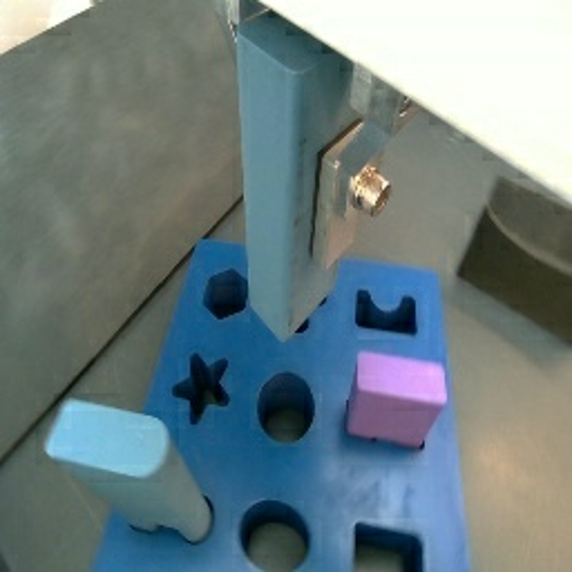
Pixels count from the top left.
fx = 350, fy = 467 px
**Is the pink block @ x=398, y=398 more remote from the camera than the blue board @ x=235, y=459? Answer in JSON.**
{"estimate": false}

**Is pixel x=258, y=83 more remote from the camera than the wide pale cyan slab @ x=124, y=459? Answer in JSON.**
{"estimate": false}

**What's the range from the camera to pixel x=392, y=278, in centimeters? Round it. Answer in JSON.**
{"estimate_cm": 31}

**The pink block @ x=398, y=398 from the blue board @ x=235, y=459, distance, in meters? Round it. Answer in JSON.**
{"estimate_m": 0.11}

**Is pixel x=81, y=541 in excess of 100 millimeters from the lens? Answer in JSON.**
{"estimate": true}

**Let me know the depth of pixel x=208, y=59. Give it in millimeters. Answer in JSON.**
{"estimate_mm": 419}

